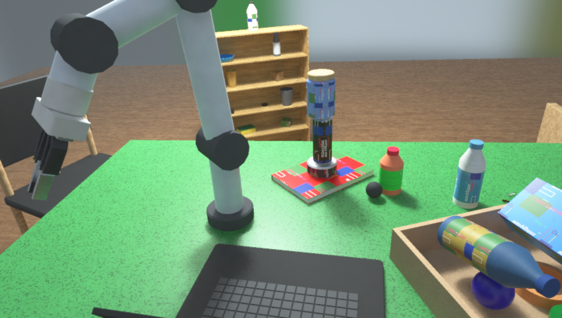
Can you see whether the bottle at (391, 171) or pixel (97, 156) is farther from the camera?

pixel (97, 156)

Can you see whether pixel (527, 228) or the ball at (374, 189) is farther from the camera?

the ball at (374, 189)

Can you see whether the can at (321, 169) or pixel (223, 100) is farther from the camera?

the can at (321, 169)

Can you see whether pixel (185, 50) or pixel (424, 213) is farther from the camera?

pixel (424, 213)

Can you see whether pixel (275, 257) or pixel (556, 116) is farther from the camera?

pixel (556, 116)

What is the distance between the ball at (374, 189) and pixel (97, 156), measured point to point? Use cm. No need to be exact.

131 cm

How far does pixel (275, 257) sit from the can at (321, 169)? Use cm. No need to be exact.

33 cm

